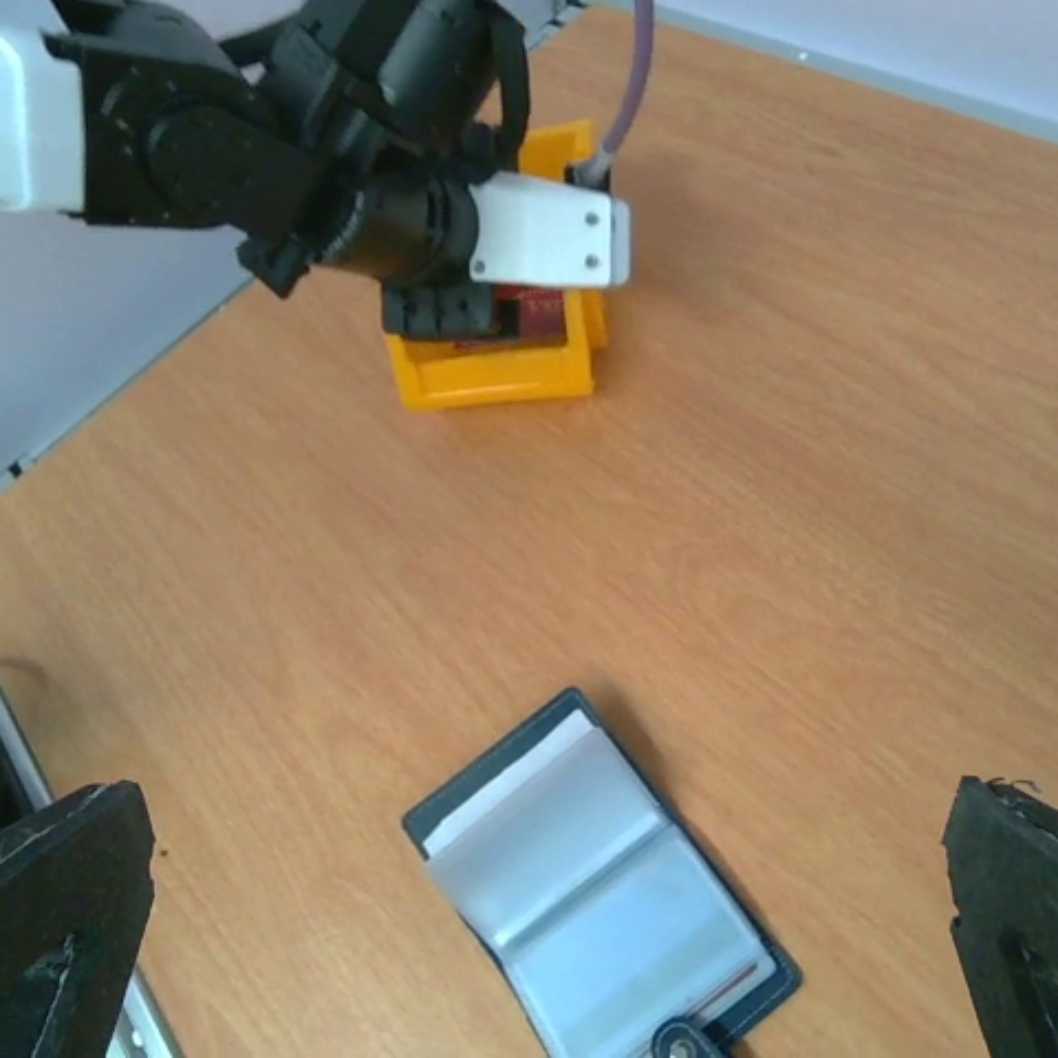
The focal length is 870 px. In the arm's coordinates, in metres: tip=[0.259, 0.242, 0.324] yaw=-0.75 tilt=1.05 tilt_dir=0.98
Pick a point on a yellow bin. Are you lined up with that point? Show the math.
Yellow bin: at (437, 373)
Going straight down, the gripper lands at: (744, 1011)
Offset right in the image ≈ -0.139 m
Offset up in the image ≈ 0.333 m
Image right, in the arm's axes = (cos(yaw), sin(yaw)) = (cos(-0.75), sin(-0.75)) = (0.732, -0.682)
Image up, in the arm's axes = (-sin(yaw), cos(yaw)) = (0.682, 0.732)
Move = offset right · image right + offset up · image up = -0.139 · (0.732, -0.682) + 0.333 · (0.682, 0.732) = (0.125, 0.339) m
Goal = tip + move = (0.259, 0.242) + (0.125, 0.339) = (0.384, 0.581) m
Distance to move = √(0.125² + 0.339²) = 0.361 m
Lined up (within 0.02 m)? 0.361 ≥ 0.02, so no
